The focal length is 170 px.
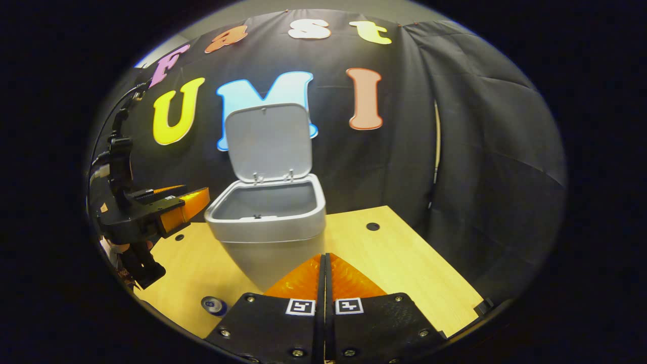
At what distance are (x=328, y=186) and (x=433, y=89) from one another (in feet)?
2.195

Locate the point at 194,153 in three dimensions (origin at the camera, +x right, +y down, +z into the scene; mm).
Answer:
(-496, -143, 448)

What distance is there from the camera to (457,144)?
42.0 centimetres

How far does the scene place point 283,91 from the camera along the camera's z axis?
1.428ft

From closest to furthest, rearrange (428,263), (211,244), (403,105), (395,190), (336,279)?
1. (336,279)
2. (428,263)
3. (211,244)
4. (403,105)
5. (395,190)

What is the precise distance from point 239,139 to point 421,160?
665mm

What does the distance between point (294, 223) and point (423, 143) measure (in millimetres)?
632

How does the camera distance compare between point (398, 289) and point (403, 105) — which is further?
point (403, 105)

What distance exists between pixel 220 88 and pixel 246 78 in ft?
0.347

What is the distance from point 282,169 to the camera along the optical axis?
0.361 metres

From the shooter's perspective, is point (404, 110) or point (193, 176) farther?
point (404, 110)

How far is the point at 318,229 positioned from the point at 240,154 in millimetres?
256

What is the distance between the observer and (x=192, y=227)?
0.535 meters

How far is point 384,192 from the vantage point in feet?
2.312

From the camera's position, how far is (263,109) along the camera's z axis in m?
0.279

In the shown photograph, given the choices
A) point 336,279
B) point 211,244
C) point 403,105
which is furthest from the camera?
point 403,105

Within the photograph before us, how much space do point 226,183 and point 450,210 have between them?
0.891 metres

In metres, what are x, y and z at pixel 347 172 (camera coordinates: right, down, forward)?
(0.087, -0.061, 0.621)

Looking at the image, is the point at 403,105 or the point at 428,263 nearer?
the point at 428,263

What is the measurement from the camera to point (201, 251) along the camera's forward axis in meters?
0.411

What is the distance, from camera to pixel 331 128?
20.81 inches

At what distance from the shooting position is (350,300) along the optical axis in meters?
0.062

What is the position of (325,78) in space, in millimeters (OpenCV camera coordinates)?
(2, -429, 444)
